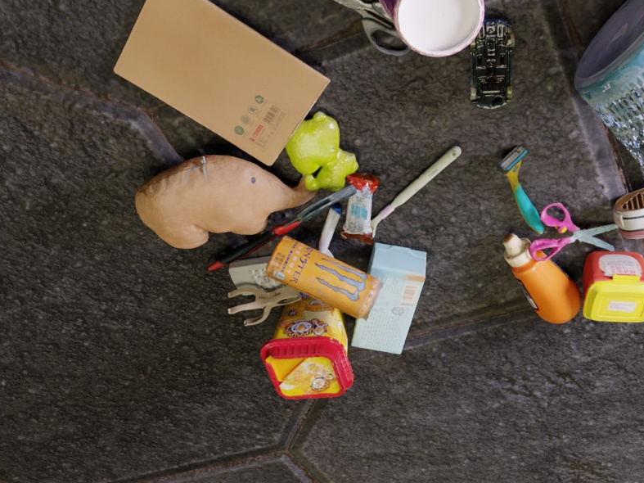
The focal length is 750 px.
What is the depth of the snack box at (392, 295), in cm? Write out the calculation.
Edges: (402, 247), (378, 351)
Real size across the view ≈ 15.1 cm
Size in pixels = √((402 - 378)² + (351 - 247)²) = 107 px
Distance = focal length · real size / size in pixels = 750 · 15.1 / 107 = 105.8 cm
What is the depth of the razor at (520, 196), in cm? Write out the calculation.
Edges: (517, 145), (536, 232)
Real size across the view ≈ 11.1 cm
Size in pixels = √((536 - 517)² + (232 - 145)²) = 89 px
Distance = focal length · real size / size in pixels = 750 · 11.1 / 89 = 93.5 cm
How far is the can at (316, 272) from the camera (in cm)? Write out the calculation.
Edges: (272, 254), (374, 302)
Real size across the view ≈ 14.6 cm
Size in pixels = √((374 - 272)² + (302 - 254)²) = 113 px
Distance = focal length · real size / size in pixels = 750 · 14.6 / 113 = 96.9 cm
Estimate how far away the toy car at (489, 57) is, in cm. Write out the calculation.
Edges: (493, 17), (493, 108)
Real size across the view ≈ 9.9 cm
Size in pixels = 108 - 17 = 91 px
Distance = focal length · real size / size in pixels = 750 · 9.9 / 91 = 81.6 cm
